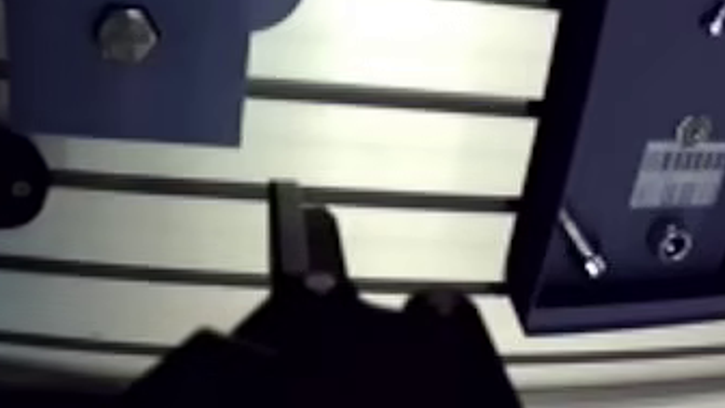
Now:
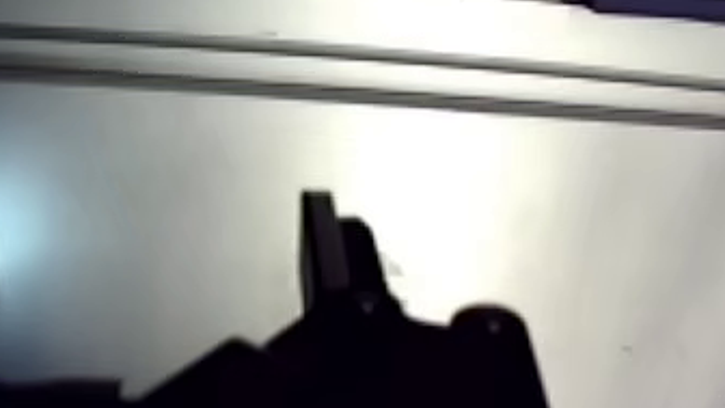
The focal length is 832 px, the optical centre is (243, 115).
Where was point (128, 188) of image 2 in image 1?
out of view
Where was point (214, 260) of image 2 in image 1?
out of view
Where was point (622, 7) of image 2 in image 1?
[564, 325]
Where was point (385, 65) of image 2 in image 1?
hidden
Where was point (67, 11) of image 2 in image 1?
out of view
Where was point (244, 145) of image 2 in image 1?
out of view
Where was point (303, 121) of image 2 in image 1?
out of view
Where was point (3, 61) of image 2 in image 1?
out of view
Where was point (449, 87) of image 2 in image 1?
hidden
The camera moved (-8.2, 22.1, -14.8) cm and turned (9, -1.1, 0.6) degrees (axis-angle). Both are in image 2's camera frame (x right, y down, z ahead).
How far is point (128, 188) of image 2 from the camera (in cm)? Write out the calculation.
Same point in image 1: out of view, so can't triangulate
Estimated depth ~ 54.7 cm
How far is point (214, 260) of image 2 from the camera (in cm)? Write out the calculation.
Same point in image 1: out of view, so can't triangulate
Estimated depth ~ 56.5 cm
